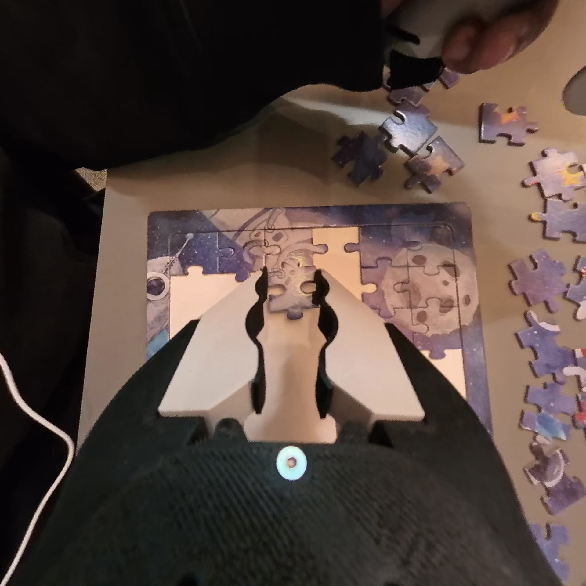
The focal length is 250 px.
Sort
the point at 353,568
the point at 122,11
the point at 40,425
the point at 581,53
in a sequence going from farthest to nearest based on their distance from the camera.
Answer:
the point at 581,53
the point at 40,425
the point at 122,11
the point at 353,568

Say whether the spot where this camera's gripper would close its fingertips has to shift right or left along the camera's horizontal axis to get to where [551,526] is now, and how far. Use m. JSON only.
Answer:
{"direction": "right", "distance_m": 0.159}

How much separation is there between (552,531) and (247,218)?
0.274 m

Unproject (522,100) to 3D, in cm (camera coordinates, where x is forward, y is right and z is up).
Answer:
(17.5, 16.3, 13.7)

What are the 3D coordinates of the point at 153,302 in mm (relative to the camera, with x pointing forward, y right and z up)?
(161, -91, -6)

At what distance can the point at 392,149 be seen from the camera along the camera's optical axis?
0.172m

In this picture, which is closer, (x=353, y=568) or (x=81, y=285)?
(x=353, y=568)

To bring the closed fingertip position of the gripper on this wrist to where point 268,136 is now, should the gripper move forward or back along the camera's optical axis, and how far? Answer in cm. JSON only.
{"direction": "forward", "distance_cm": 1.9}

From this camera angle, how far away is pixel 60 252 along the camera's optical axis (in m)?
0.178

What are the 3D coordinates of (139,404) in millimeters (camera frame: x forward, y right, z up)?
(64, -40, -29)

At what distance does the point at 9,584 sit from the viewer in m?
0.145

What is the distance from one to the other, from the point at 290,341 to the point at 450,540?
0.122m

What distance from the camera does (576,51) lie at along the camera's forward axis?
0.584 ft

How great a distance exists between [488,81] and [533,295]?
155 millimetres

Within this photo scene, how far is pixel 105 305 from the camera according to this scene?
16.1 centimetres

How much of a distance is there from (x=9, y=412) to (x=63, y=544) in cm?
15.8

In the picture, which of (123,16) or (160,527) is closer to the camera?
(160,527)

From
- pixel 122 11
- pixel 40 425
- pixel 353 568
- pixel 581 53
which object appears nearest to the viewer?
pixel 353 568

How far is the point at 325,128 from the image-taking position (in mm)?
173

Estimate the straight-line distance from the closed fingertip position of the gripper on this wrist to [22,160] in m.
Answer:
0.199

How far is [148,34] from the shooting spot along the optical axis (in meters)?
0.108

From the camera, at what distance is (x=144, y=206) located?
0.548 ft

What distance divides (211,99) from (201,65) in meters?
0.016

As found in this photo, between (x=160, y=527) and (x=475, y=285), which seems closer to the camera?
(x=160, y=527)

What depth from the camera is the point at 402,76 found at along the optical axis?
0.440ft

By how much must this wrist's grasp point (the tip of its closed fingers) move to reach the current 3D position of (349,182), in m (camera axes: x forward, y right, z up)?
(0.017, 0.039, 0.062)

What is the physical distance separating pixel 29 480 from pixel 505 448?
0.966 ft
